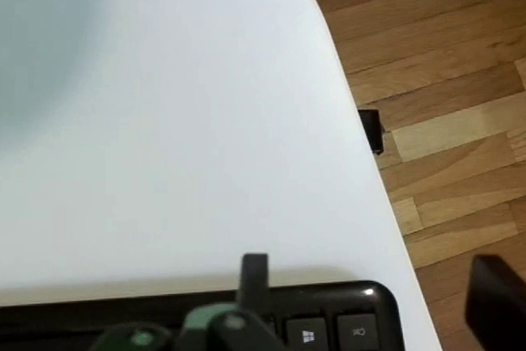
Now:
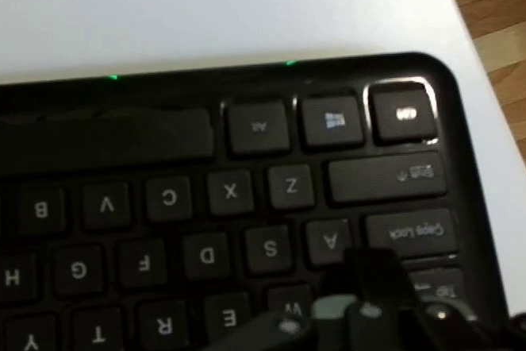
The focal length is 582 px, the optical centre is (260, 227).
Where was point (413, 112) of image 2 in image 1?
[363, 331]
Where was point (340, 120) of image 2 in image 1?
[312, 336]
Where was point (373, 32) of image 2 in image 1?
[339, 257]
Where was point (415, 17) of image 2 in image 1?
[370, 246]
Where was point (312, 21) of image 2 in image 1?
[296, 247]
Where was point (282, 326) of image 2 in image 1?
on the gripper
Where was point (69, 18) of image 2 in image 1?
[120, 242]
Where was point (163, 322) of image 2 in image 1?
out of view
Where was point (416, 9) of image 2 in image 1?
[371, 241]
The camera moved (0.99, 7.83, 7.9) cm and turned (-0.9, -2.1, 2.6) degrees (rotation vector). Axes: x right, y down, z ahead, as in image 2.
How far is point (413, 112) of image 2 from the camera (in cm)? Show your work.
Match in image 1: (363, 331)
Lens distortion: small
Without the rotation = (363, 331) rotated by (0.9, 2.1, -2.6) degrees = (389, 317)
Parallax in y = 317 - 112 = 205 px
Pixels from centre = 317 - 227 = 90 px
Depth = (focal length * move down - pixels from centre * move ahead) / parallax = (582 * 7.83 - 90 * 7.9) / 205 = (4557.06 - 711) / 205 = 3846.06 / 205 = 18.8 cm
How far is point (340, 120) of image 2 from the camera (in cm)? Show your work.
Match in image 1: (312, 336)
Lens distortion: small
Without the rotation = (312, 336) rotated by (0.9, 2.1, -2.6) degrees = (338, 324)
Parallax in y = 324 - 120 = 204 px
Pixels from centre = 324 - 227 = 97 px
Depth = (focal length * move down - pixels from centre * move ahead) / parallax = (582 * 7.83 - 97 * 7.9) / 204 = (4557.06 - 766.3) / 204 = 3790.76 / 204 = 18.6 cm
